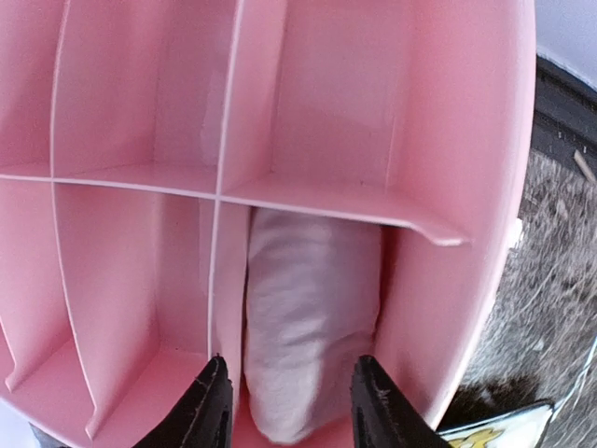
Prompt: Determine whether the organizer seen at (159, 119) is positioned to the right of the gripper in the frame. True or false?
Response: false

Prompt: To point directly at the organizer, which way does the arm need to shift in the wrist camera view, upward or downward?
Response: Up from the camera's view.

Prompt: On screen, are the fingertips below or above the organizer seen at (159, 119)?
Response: In the camera image, the fingertips are below the organizer seen at (159, 119).

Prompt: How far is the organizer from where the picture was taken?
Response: 0.135m or so.

